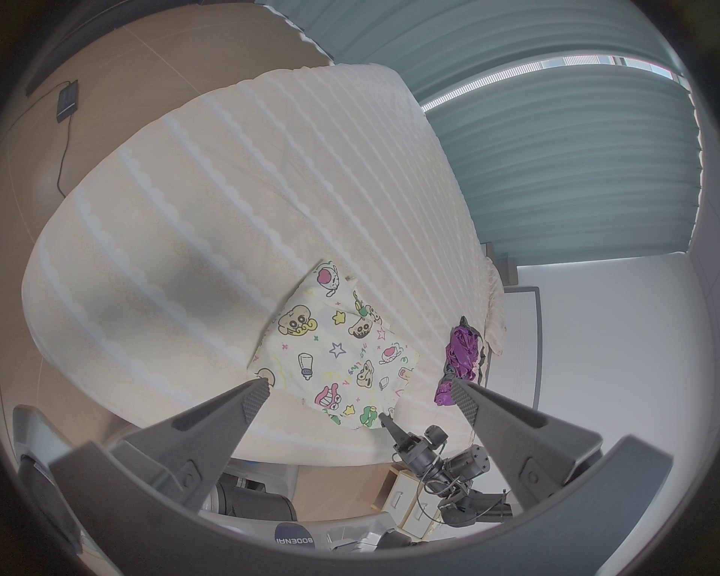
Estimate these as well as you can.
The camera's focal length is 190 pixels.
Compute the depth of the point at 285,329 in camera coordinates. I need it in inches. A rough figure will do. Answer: 10 inches or so.
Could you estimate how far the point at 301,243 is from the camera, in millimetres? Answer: It's roughly 293 millimetres from the lens.
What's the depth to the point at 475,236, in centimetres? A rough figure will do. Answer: Depth: 125 centimetres.
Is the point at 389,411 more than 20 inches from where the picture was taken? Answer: Nope
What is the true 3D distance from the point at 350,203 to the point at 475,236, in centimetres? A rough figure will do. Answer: About 123 centimetres, straight-line.
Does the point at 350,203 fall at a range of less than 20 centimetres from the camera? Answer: Nope
